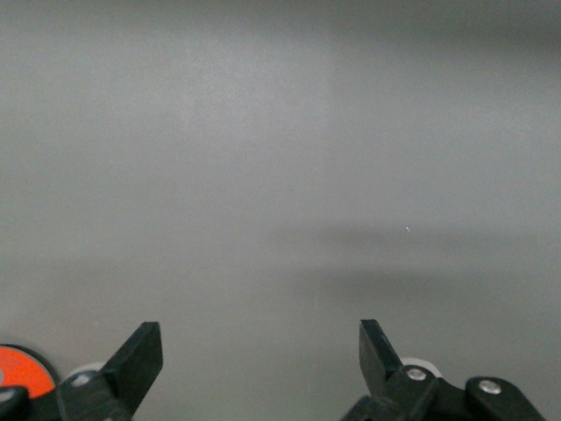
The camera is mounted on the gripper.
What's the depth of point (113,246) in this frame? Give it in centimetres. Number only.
55.6

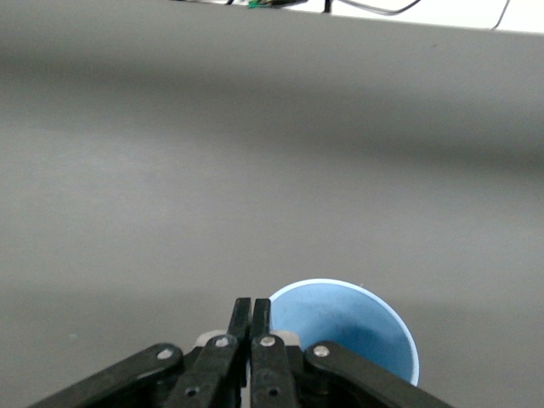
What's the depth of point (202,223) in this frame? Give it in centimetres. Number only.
44.5

